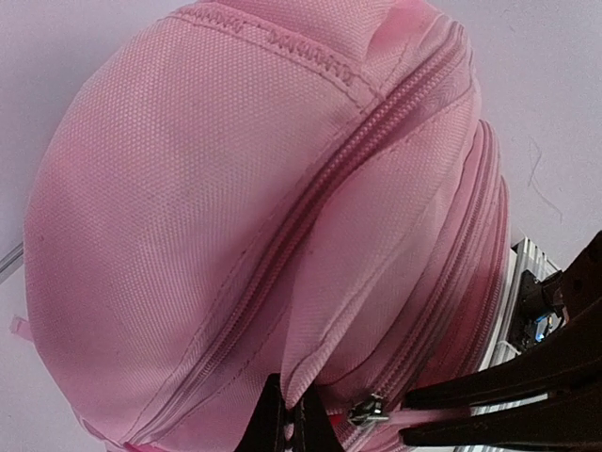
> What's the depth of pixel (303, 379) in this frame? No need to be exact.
3 inches
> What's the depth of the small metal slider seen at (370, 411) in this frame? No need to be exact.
3 inches
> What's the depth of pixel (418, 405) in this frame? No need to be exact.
3 inches
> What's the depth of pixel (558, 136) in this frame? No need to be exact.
19 inches
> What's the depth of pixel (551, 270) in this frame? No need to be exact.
25 inches
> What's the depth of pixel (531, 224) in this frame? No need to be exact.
24 inches
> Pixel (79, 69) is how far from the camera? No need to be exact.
13 inches
